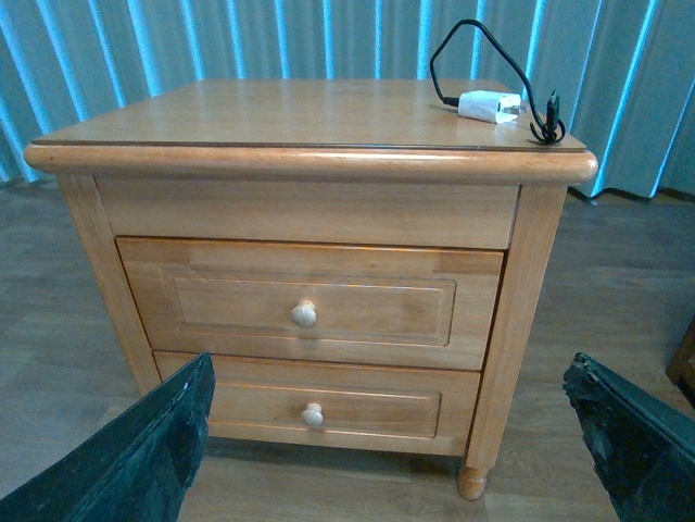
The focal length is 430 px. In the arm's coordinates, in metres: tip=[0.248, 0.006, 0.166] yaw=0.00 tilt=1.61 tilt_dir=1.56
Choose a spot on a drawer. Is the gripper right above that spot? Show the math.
Drawer: at (310, 306)
Going straight down, the gripper lands: below the picture
Gap right in the picture ≈ -0.050 m
Gap up in the picture ≈ 0.282 m
Picture right, in the arm's axes = (cos(yaw), sin(yaw)) = (cos(0.00), sin(0.00)) = (1.000, 0.000)
Picture up, in the arm's axes = (-sin(yaw), cos(yaw)) = (0.000, 1.000)
Move = gap right * picture right + gap up * picture up = -0.050 * (1.000, 0.000) + 0.282 * (0.000, 1.000) = (-0.050, 0.282) m
Target = tip + move = (0.248, 0.006) + (-0.050, 0.282) = (0.198, 0.288) m
Length of the move = sqrt((-0.050)^2 + 0.282^2) = 0.286 m
Lined up (within 0.02 m)? 0.286 >= 0.02, so no
